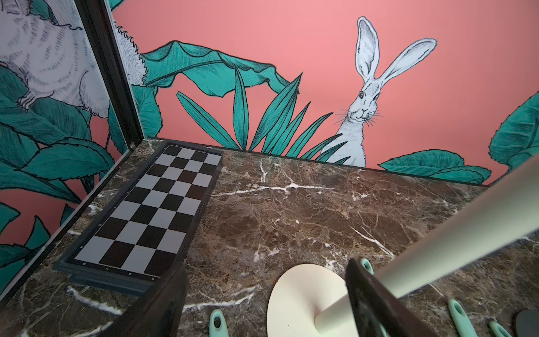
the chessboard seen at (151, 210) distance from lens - 27.8cm
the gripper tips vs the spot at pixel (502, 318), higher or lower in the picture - Higher
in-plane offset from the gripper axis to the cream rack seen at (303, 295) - 5.3cm right, 17.9cm down
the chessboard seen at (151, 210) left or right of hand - Left
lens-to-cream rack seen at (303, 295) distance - 25.9cm
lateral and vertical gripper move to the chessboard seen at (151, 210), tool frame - 16.6cm left, 9.6cm down
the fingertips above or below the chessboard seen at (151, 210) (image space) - Below
